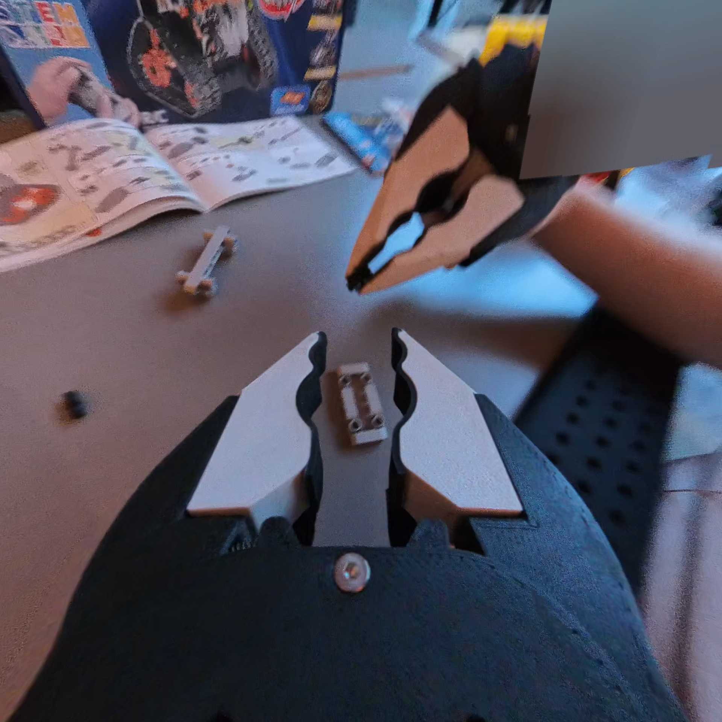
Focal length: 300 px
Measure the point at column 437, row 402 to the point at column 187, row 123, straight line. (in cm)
Around 40.3 centimeters, point to point.
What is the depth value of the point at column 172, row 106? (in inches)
Its depth is about 11.7 inches.
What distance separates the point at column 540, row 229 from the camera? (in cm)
I'd estimate 27.7 centimeters.
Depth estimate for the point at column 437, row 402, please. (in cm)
9.1 centimeters.
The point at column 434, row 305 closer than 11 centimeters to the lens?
No.
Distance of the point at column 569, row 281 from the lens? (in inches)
13.7 inches, roughly.
